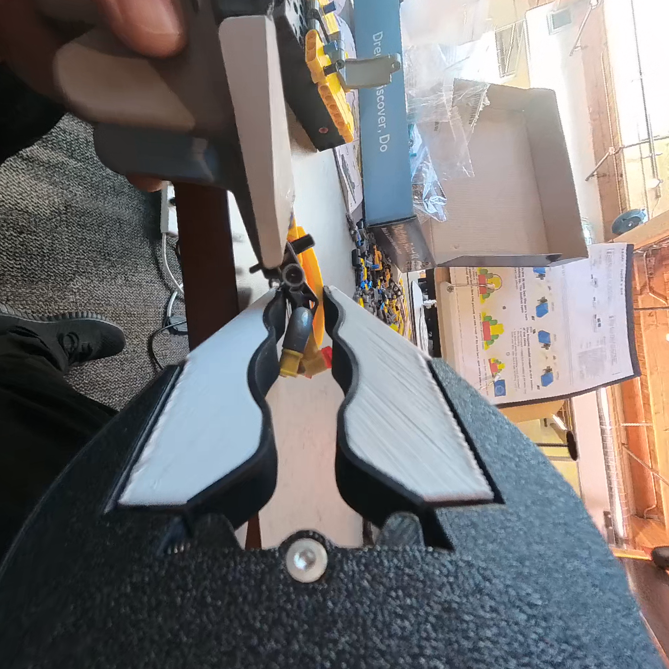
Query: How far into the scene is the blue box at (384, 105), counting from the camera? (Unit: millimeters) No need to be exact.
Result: 415mm
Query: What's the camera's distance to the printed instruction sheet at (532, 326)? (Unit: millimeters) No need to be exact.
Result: 712mm
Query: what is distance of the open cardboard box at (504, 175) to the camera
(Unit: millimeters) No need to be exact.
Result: 674mm
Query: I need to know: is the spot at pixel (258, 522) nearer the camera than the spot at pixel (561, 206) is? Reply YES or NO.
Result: YES
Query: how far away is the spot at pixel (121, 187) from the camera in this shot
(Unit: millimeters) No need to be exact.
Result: 886mm
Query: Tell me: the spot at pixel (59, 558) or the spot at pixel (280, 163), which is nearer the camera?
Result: the spot at pixel (59, 558)
